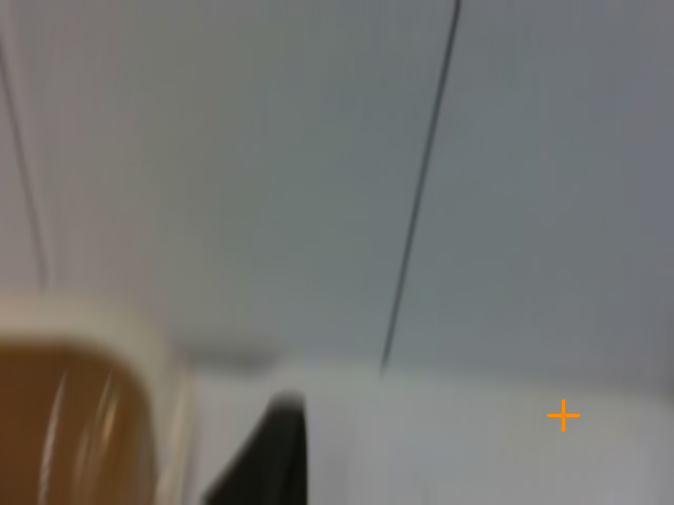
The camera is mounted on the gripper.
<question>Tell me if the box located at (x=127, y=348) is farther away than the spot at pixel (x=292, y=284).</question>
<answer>Nope</answer>
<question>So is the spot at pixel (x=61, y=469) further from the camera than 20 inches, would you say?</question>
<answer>Nope</answer>
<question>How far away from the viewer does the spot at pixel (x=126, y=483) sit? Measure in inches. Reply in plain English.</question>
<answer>I'd estimate 17.1 inches.</answer>
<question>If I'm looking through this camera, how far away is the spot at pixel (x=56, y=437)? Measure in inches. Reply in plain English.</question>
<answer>It's roughly 16.1 inches from the lens.</answer>
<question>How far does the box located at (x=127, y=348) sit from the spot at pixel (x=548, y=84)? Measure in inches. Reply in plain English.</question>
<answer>It comes to 16.1 inches.</answer>
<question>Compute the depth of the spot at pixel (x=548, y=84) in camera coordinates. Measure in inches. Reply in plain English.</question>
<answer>About 22.1 inches.</answer>
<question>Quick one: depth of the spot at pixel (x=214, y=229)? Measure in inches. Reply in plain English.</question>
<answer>26.9 inches, roughly.</answer>
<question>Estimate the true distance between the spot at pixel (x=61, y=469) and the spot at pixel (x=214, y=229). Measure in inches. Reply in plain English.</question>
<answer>Best guess: 12.8 inches.</answer>
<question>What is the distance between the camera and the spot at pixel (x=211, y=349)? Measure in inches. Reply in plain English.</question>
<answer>Roughly 31.4 inches.</answer>
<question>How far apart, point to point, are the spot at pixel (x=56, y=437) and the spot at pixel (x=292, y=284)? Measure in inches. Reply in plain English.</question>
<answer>approx 13.9 inches</answer>
